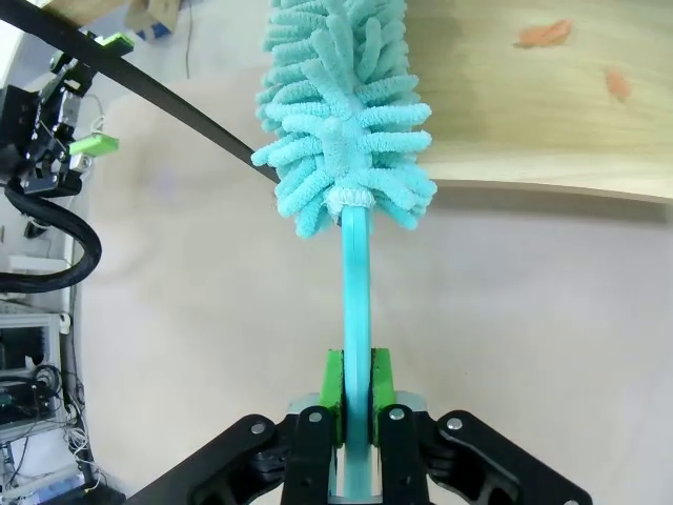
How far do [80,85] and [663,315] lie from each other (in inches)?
24.42

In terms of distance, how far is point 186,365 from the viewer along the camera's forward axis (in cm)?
43.1

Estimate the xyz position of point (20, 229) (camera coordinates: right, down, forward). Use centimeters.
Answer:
(-202.3, -19.9, 183.6)

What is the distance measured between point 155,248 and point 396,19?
41.9 centimetres

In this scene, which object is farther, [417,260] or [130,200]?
[130,200]

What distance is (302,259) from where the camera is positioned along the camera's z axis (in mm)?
400

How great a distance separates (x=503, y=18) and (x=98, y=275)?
0.57m

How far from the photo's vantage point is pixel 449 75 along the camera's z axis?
0.21 metres

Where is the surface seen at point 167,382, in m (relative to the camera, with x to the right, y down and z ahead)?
(-0.215, 0.155, 0.438)

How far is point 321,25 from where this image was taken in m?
0.13

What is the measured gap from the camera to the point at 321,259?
1.298 ft

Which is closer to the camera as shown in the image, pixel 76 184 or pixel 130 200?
pixel 76 184

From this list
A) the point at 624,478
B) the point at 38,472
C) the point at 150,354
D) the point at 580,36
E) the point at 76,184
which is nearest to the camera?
the point at 580,36

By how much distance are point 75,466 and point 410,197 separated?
7.700 feet

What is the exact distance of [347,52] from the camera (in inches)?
4.88

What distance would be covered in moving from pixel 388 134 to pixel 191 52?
1836 mm

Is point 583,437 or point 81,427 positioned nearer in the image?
point 583,437

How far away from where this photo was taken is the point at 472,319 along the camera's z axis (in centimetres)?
35.3

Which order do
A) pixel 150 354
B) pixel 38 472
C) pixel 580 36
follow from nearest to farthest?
pixel 580 36 → pixel 150 354 → pixel 38 472

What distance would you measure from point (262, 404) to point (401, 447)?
13.60 inches

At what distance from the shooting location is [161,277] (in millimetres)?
447

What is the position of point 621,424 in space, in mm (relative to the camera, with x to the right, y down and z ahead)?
(308, 176, 299)

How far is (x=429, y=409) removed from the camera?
35.7cm
